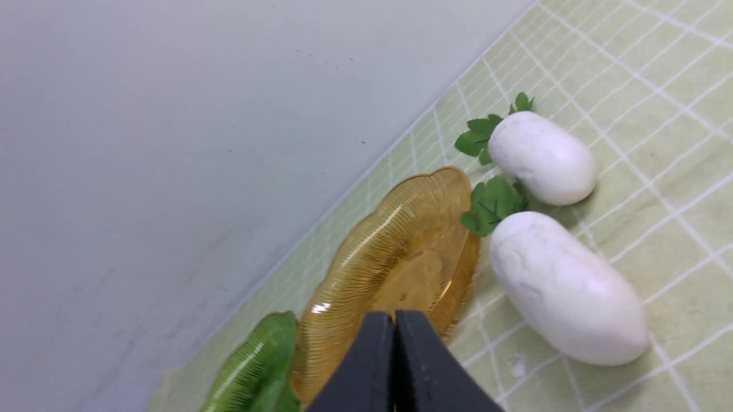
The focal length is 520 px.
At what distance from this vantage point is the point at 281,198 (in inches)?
33.98

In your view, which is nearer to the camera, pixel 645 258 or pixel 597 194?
pixel 645 258

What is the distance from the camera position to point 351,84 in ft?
2.49

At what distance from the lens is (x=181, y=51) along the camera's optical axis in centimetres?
71.5

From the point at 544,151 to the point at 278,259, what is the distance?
0.65 meters

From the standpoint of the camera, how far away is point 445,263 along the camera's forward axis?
0.47 m

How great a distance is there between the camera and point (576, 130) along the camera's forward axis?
443mm

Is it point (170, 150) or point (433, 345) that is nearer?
point (433, 345)

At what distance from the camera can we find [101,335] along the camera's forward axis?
3.318 ft

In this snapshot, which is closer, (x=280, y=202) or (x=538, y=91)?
(x=538, y=91)

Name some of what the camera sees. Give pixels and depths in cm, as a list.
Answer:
- amber plate [389, 268]: 54.0 cm

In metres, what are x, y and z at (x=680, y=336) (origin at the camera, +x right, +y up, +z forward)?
(0.151, -0.061, 0.261)

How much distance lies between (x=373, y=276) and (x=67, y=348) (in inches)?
31.47

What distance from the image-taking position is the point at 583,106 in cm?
45.8

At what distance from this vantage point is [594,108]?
0.44 meters

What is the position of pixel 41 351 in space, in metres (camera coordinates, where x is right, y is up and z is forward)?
(-0.668, -0.270, 1.033)

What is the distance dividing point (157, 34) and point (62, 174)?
289 millimetres

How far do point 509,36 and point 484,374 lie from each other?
1.641 feet
